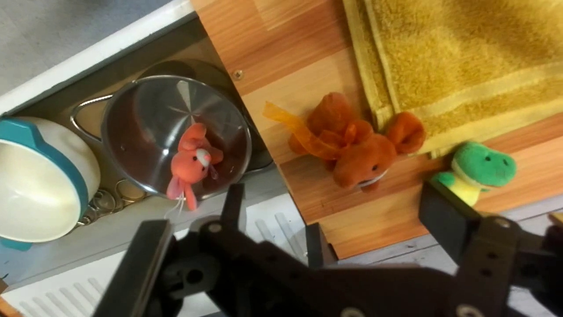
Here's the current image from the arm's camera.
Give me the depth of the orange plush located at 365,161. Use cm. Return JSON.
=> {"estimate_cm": 19.7}
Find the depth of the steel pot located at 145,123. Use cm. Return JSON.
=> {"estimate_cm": 32.1}
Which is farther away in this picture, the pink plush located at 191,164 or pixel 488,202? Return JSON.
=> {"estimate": "pink plush located at 191,164"}
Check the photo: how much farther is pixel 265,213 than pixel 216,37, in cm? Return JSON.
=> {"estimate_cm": 6.3}
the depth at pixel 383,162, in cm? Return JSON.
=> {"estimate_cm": 20.3}
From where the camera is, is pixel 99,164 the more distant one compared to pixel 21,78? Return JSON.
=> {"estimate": false}
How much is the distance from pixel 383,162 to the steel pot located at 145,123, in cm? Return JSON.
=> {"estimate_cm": 23.4}
